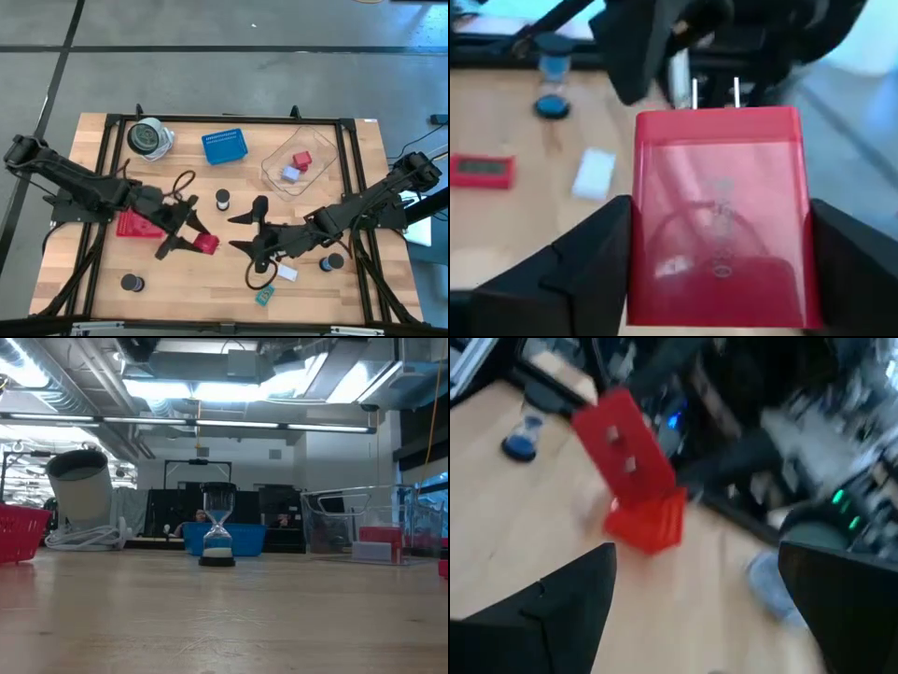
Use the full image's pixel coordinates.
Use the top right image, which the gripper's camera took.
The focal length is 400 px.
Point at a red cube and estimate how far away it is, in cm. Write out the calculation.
Position in the image: (720, 215)
Endpoints: (723, 109), (723, 326)
Apparent size = 326 - 109 = 217 px
Real size ≈ 5.4 cm
Depth = focal length × real size / apparent size = 400 × 5.4 / 217 = 10.0 cm
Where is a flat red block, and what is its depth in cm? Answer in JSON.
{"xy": [479, 171], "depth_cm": 39.8}
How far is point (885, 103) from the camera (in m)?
2.715
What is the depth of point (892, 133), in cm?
239.9
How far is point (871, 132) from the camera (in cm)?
235.2
